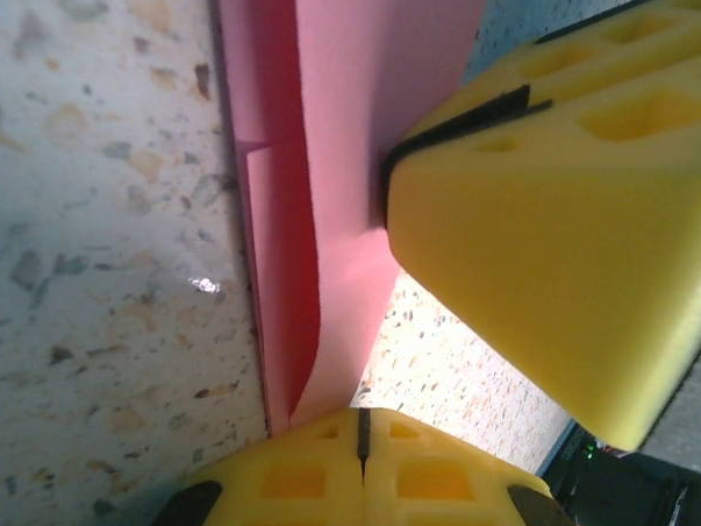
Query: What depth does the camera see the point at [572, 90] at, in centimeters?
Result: Roughly 6.0 centimeters.
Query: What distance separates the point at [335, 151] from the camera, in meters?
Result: Maybe 0.062 meters.
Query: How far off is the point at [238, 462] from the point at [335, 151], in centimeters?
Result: That's roughly 4.8 centimeters.
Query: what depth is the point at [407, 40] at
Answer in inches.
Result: Approximately 2.6 inches.
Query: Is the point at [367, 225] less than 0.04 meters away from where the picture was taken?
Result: Nope
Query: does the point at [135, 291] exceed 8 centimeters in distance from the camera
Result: Nope
